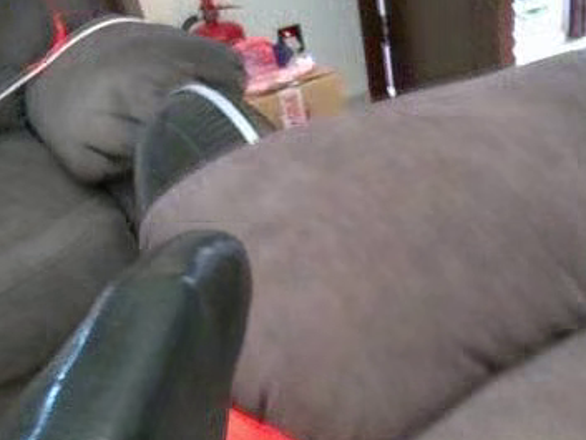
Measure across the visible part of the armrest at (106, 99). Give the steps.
Real size: about 26.6 cm
Opposite edges: (46, 140), (200, 37)
Apparent size = sqrt((200 - 46)^2 + (140 - 37)^2) = 185 px
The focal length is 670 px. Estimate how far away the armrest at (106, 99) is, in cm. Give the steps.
Distance from the camera = focal length * real size / apparent size = 670 * 26.6 / 185 = 96.3 cm
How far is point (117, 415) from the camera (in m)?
0.060
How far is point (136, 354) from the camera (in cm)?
6.4
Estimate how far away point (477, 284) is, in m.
0.453
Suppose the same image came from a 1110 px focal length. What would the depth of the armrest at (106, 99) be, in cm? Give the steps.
Distance from the camera = focal length * real size / apparent size = 1110 * 26.6 / 185 = 159.6 cm
